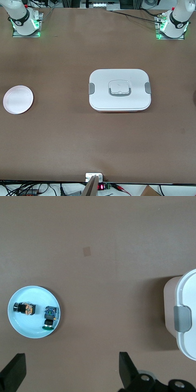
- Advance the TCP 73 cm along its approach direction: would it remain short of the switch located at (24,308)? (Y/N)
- N
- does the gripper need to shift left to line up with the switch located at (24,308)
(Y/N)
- Y
